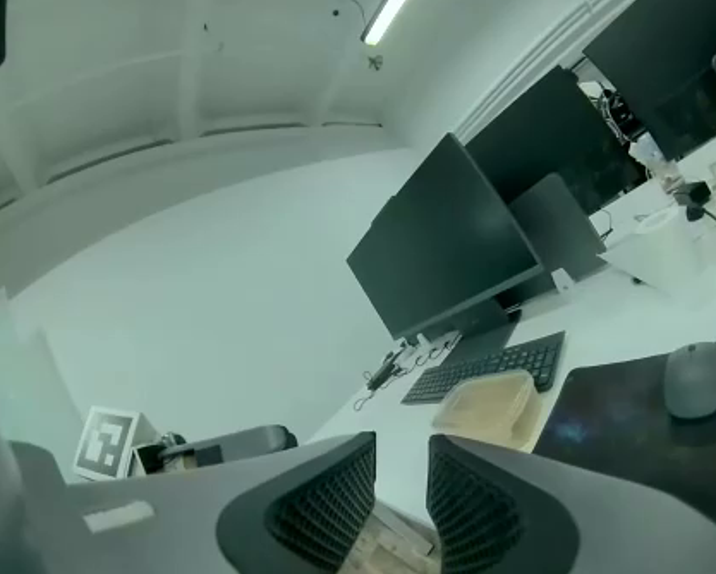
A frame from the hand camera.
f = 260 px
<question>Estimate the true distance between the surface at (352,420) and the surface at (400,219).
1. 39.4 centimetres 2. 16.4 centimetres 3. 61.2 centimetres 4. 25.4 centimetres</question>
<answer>3</answer>
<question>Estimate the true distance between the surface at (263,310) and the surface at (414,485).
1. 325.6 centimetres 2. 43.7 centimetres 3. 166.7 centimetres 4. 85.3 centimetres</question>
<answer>3</answer>
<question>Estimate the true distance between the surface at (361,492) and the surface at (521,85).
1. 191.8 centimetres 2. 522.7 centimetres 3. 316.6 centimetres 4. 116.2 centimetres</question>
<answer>3</answer>
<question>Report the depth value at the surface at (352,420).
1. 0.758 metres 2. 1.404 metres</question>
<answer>1</answer>
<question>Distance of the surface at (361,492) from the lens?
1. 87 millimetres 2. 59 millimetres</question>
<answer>1</answer>
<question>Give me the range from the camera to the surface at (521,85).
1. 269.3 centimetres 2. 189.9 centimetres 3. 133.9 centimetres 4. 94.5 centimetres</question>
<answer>2</answer>
